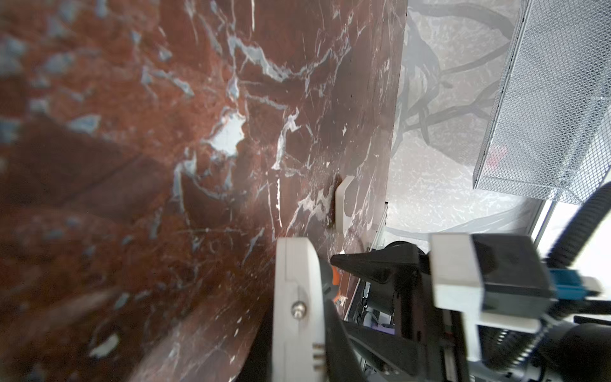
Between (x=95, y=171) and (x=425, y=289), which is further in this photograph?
(x=425, y=289)

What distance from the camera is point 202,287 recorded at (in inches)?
3.68

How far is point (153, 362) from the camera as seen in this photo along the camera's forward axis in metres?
0.08

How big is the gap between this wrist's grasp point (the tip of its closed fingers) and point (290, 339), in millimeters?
33

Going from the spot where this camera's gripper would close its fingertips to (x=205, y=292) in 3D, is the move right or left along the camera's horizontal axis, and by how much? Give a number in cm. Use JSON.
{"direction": "left", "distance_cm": 4.3}

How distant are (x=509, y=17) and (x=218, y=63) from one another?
653 millimetres

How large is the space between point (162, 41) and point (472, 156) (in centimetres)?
69.5

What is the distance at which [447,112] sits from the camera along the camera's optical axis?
0.55 metres

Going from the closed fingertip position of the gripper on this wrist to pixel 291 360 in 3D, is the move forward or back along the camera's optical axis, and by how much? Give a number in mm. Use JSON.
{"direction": "back", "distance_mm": 33}

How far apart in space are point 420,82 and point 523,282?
0.58 metres

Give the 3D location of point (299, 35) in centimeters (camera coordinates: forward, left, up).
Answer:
(12.8, 0.3, 8.7)

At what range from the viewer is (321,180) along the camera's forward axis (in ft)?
0.63

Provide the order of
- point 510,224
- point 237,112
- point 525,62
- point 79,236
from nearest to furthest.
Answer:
1. point 79,236
2. point 237,112
3. point 525,62
4. point 510,224

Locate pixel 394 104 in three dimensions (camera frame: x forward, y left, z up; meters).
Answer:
(0.524, -0.221, 0.197)

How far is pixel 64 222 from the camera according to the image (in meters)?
0.05

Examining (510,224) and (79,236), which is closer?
(79,236)

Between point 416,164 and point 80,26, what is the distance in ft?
2.28

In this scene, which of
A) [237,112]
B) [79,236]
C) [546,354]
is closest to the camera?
[79,236]

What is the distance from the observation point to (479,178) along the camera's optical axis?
0.49m

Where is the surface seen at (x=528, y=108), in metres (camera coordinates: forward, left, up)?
(0.470, -0.491, 0.168)

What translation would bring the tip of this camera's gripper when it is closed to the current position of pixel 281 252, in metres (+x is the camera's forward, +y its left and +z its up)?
(-0.017, 0.007, 0.030)

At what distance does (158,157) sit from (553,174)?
72.8cm

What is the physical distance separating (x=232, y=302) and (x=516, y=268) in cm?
13.9

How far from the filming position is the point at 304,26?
131 mm

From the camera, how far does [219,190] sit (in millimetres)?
93

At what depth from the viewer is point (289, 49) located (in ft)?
0.40
